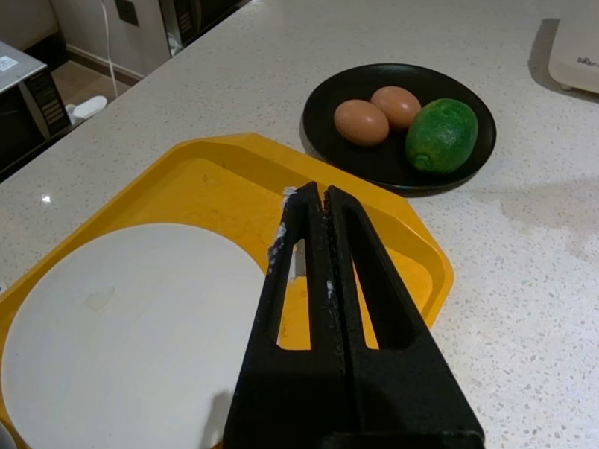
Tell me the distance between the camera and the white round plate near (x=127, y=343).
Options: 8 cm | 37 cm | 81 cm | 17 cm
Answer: 37 cm
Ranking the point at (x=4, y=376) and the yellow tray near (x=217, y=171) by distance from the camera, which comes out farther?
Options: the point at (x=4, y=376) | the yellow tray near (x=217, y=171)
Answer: the yellow tray near (x=217, y=171)
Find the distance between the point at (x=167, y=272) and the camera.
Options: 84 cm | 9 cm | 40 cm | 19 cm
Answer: 40 cm
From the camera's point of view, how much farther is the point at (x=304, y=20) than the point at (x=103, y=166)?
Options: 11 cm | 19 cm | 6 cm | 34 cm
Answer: 19 cm
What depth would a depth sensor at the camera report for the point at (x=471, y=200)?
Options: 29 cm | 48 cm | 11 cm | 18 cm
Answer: 48 cm
